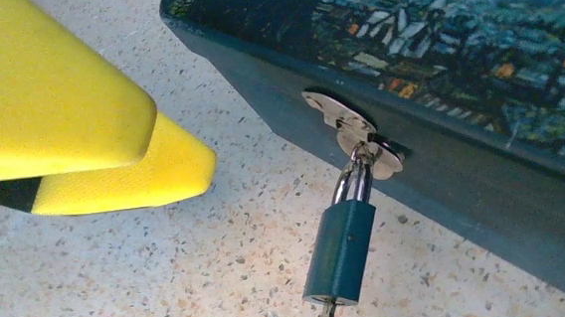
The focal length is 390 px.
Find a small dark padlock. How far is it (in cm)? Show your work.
Pixel: (341, 246)
Edge pixels: (321, 219), (371, 230)
Apparent size = √((371 - 321)² + (230 - 219)²) = 51 px
Actual size ≈ 1.3 cm
Distance = focal length · actual size / apparent size = 390 · 1.3 / 51 = 9.9 cm
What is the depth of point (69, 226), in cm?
22.7
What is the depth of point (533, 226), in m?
0.086
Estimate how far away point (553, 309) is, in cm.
11.5
